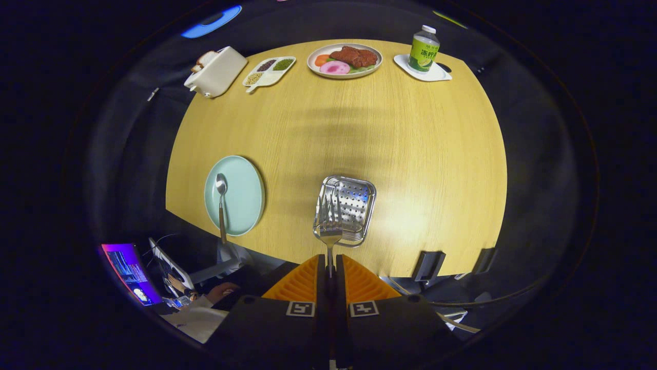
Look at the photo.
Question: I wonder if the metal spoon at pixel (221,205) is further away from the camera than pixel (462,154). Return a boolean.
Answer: True

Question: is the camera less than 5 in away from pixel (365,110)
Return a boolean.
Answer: False

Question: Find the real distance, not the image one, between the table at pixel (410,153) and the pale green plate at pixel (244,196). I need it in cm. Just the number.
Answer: 37.9

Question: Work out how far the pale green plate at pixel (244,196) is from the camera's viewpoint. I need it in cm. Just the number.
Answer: 36.2

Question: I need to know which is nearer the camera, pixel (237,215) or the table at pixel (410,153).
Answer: table at pixel (410,153)

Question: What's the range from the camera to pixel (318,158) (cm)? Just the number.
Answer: 33.5

